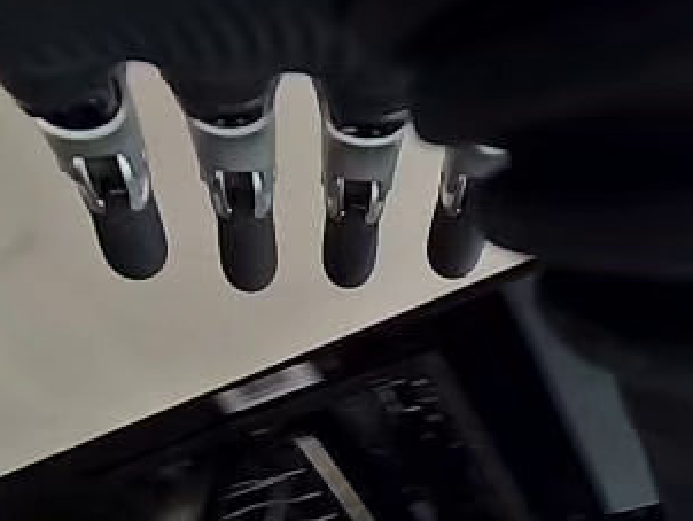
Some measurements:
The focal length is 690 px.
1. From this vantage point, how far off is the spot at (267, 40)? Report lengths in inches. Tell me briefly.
3.1 inches, roughly.
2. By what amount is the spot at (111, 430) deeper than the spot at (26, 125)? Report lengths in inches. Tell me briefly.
By about 3.6 inches.
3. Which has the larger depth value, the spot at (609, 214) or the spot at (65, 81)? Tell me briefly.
The spot at (65, 81), by depth.
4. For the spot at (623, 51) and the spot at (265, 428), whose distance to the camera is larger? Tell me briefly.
The spot at (265, 428), I'd say.
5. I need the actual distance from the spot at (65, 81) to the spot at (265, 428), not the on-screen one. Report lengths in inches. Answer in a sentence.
It comes to 11.5 inches.
